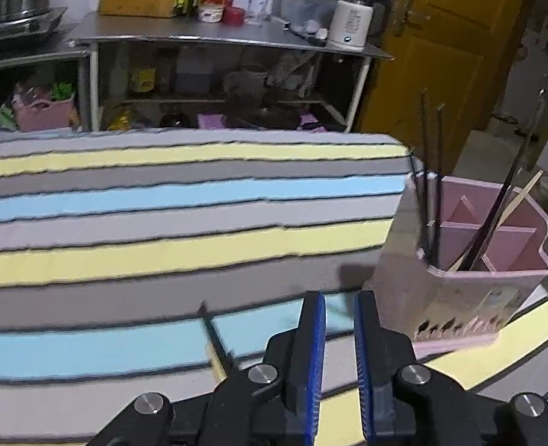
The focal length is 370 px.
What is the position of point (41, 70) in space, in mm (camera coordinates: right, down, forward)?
(-844, -500, 1033)

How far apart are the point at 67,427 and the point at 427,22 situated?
1.818 metres

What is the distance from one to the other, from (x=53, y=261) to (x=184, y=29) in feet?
3.642

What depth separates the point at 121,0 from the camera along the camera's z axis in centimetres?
125.8

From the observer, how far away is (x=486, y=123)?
2979 mm

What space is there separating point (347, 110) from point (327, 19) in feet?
1.412

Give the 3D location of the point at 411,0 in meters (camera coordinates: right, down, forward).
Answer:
(0.567, -0.988, 1.338)

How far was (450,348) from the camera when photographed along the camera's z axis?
1.079 feet

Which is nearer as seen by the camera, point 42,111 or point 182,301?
point 182,301

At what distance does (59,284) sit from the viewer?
1.094 ft

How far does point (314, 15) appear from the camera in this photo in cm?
137.8

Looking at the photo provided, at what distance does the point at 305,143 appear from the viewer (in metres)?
0.652

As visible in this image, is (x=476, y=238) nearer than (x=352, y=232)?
Yes

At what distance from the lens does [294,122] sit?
151.2 centimetres

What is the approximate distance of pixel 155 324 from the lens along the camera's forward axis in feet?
1.062

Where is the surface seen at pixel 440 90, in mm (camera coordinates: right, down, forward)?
(838, -686, 1674)

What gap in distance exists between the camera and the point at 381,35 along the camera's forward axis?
1.375m

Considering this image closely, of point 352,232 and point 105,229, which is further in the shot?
point 352,232

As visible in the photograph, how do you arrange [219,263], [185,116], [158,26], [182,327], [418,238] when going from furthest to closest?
[185,116] → [158,26] → [219,263] → [182,327] → [418,238]

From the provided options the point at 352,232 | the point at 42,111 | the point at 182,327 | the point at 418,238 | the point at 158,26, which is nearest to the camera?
the point at 418,238

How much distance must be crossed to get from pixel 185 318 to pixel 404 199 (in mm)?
230

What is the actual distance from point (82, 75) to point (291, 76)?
929 mm

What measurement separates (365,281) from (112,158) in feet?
1.315
